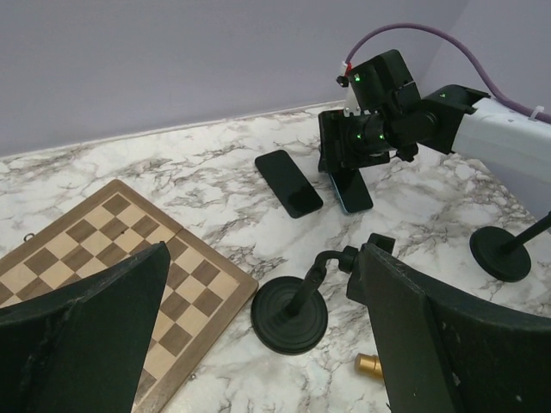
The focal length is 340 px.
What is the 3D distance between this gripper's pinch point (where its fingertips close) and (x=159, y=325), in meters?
0.335

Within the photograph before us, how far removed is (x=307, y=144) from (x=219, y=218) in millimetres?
261

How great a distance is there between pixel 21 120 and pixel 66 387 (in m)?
0.598

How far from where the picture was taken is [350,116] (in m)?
0.539

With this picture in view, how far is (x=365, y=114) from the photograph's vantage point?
53.8 centimetres

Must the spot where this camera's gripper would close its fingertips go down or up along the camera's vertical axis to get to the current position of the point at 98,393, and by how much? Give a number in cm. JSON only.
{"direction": "down", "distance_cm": 3.2}

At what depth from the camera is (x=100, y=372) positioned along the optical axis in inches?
3.65

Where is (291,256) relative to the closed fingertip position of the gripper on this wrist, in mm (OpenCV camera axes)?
(28, 56, 396)

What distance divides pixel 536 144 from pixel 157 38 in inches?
20.51

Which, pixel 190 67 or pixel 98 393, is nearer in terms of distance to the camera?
pixel 98 393

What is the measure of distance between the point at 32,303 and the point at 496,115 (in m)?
0.408

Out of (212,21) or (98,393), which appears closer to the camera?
(98,393)

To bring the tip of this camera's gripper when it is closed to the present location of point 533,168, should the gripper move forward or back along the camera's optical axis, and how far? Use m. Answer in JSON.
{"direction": "forward", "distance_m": 0.190}

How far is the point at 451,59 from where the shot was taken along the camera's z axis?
826 millimetres

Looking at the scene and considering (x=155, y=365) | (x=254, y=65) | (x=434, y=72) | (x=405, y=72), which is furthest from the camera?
(x=434, y=72)

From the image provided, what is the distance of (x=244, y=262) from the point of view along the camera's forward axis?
0.524 metres

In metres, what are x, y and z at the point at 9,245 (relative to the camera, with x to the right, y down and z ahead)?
(-0.379, 0.049, 0.470)

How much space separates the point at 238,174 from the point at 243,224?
10.9 centimetres

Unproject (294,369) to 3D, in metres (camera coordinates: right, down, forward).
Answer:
(0.023, 0.213, 0.449)

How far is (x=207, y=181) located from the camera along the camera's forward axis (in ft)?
1.971

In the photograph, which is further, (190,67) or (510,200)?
(510,200)

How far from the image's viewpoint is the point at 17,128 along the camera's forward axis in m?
0.533

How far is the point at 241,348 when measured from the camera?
0.451 meters

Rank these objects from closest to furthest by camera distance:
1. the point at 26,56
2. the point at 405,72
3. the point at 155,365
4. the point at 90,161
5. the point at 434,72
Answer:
1. the point at 155,365
2. the point at 405,72
3. the point at 26,56
4. the point at 90,161
5. the point at 434,72

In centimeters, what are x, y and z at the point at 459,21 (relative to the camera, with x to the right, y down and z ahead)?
(42.5, -44.4, 78.1)

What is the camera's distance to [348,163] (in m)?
0.546

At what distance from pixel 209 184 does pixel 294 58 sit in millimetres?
308
